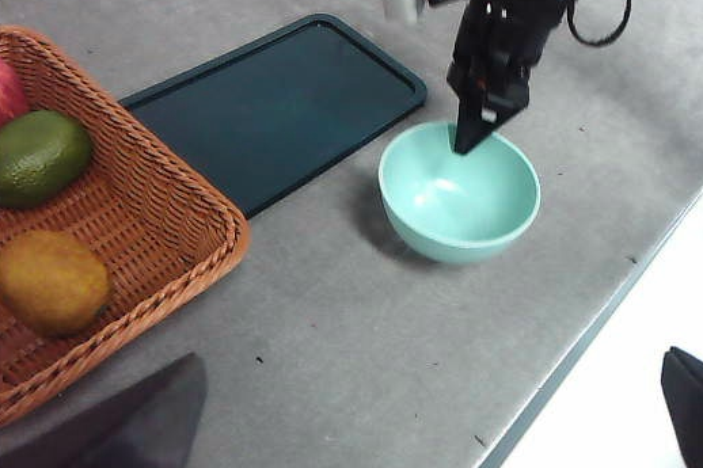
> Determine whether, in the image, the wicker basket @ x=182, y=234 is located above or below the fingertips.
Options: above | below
above
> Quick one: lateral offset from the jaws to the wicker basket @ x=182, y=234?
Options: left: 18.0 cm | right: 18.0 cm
left: 18.0 cm
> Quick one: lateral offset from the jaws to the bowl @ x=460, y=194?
right: 1.9 cm
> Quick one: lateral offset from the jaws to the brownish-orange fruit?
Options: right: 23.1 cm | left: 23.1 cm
left: 23.1 cm
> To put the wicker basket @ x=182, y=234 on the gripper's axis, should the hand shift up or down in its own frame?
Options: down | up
down
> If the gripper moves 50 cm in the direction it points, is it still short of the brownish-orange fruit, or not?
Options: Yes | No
No
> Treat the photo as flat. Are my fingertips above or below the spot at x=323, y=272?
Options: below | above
below
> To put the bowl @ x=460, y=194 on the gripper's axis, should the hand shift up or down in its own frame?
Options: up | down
down
